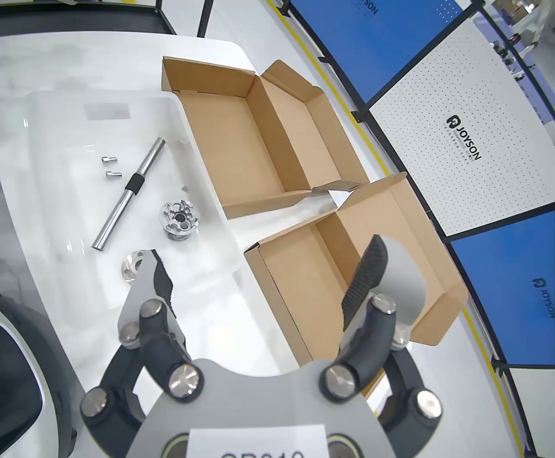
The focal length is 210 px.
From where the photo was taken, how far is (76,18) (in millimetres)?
637

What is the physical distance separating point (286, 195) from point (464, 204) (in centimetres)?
205.7

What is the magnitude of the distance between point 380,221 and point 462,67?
186.9 cm

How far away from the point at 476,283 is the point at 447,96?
62.40 inches

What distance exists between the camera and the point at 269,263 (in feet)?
1.371

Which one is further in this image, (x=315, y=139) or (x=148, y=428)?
(x=315, y=139)

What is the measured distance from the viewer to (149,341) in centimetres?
6.8

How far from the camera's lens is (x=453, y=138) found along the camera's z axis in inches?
63.15

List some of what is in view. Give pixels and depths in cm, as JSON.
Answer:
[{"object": "flanged hub", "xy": [132, 263], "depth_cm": 29.8}]

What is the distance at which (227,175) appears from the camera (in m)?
0.432

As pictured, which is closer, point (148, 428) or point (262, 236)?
point (148, 428)

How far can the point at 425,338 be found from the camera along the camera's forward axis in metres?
0.396

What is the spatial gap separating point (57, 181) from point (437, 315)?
2.470ft

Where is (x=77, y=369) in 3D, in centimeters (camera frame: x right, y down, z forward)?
(-24.2, 17.8, 23.7)

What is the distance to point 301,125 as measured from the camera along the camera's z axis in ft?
1.867

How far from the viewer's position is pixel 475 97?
1398 mm

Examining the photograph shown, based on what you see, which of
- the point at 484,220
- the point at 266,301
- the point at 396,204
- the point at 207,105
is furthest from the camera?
the point at 484,220

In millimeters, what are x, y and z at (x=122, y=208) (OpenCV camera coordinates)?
(-231, -25, 312)
